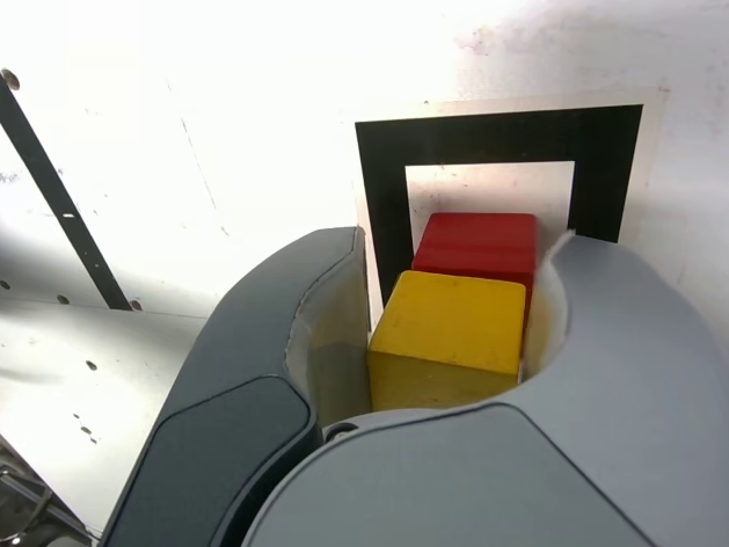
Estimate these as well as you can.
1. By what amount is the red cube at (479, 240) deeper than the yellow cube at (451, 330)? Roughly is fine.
0.04 m
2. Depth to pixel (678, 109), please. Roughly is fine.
0.14 m
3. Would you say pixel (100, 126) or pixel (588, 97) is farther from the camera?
Pixel (100, 126)
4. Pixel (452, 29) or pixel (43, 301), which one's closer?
Pixel (452, 29)
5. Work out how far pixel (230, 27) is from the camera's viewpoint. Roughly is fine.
0.17 m
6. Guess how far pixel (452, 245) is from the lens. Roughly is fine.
0.16 m
